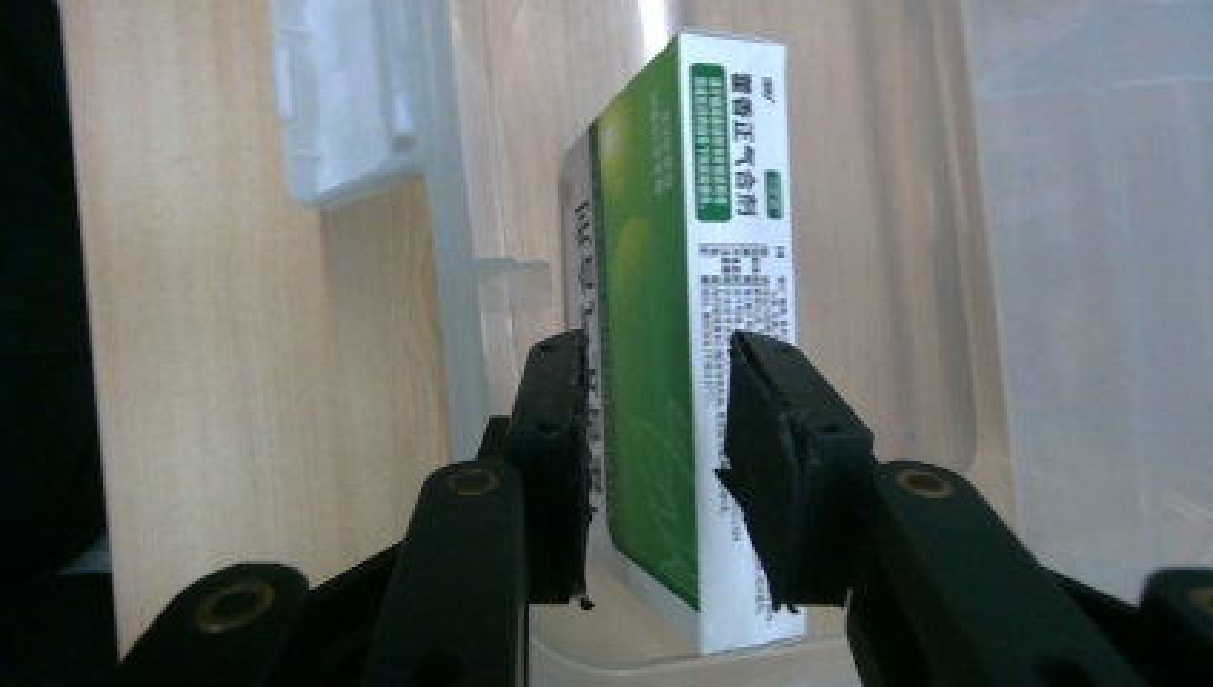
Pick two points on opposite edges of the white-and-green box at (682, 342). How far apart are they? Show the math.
True size ≈ 13.8 cm
Edges: (669, 47), (696, 645)
Apparent size = √((696 − 669)² + (645 − 47)²) = 599 px
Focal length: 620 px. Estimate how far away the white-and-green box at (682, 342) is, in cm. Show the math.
Distance from the camera = focal length × true size ÷ apparent size = 620 × 13.8 ÷ 599 = 14.3 cm
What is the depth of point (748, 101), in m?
0.144
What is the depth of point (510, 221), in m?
0.234
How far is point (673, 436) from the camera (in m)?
0.150
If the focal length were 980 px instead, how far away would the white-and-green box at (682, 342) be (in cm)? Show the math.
Distance from the camera = focal length × true size ÷ apparent size = 980 × 13.8 ÷ 599 = 22.6 cm
